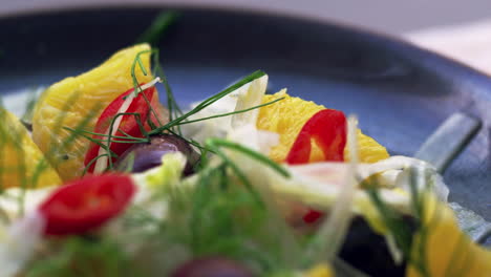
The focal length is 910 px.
Input: camera to the orange segment at (82, 107) longer than camera to the spot at (73, 21)? Answer yes or no.
Output: no
Input: camera to the spot at (467, 107) longer than camera to the spot at (253, 100)? Answer yes or no.
Output: yes
Input: Say the depth of the spot at (461, 81).
Output: about 12 inches
Input: How far is the orange segment at (82, 107) away from the spot at (461, 81)?
Output: about 5 inches
